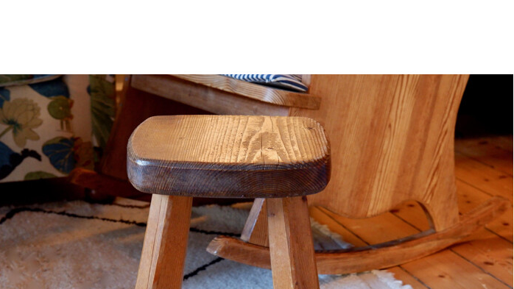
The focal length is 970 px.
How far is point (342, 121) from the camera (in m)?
1.893
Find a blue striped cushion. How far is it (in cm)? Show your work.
Location: (275, 81)
Edge pixels: (222, 75), (306, 85)
Span in pixels = sqrt((306 - 222)^2 + (85 - 75)^2) = 85 px
Physical span ≈ 16.0 cm
Depth = focal length * physical span / span in pixels = 970 * 16.0 / 85 = 182.6 cm
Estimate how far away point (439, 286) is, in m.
2.007
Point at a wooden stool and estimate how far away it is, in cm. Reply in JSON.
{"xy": [164, 248], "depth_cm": 139.4}
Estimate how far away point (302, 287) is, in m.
1.417
